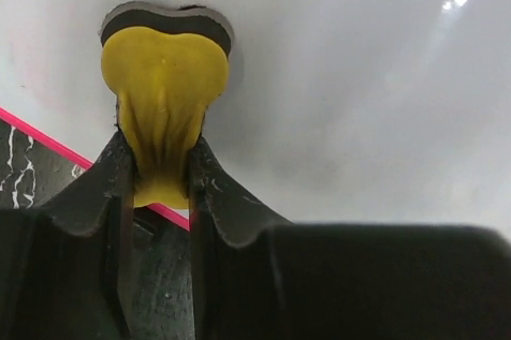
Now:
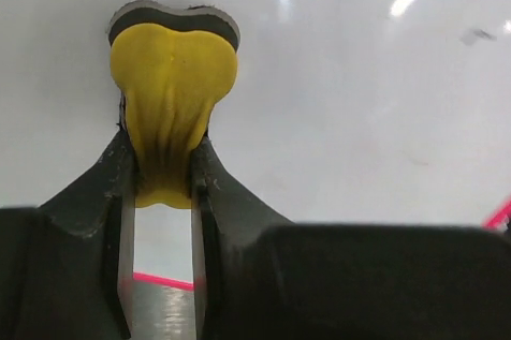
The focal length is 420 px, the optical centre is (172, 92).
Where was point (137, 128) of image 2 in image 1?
moved
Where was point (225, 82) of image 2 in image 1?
moved
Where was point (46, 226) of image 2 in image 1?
on the gripper
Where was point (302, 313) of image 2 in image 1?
on the gripper
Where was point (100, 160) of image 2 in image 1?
on the gripper
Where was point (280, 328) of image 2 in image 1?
on the gripper
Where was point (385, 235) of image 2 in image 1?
on the gripper
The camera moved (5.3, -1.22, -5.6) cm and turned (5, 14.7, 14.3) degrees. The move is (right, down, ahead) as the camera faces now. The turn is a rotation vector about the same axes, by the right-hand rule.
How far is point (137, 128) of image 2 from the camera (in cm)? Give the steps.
In image 1: it moved, so can't triangulate
Estimated depth ≈ 12.3 cm
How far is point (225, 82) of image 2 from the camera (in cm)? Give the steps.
In image 1: it moved, so can't triangulate
Estimated depth ≈ 11.7 cm
